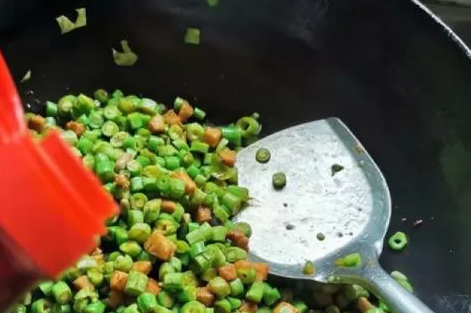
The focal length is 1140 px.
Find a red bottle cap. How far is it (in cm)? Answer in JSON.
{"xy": [25, 165], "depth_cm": 30.8}
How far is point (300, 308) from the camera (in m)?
0.55
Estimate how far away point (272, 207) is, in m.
0.57
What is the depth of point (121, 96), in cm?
58.2
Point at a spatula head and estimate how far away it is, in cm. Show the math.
Pixel: (313, 200)
Edge pixels: (303, 125), (325, 279)
Size in the image = sqrt((325 - 303)**2 + (279 - 125)**2) = 156 px
True size ~ 7.7 cm
Distance = focal length * true size / size in the image = 1140 * 7.7 / 156 = 56.3 cm
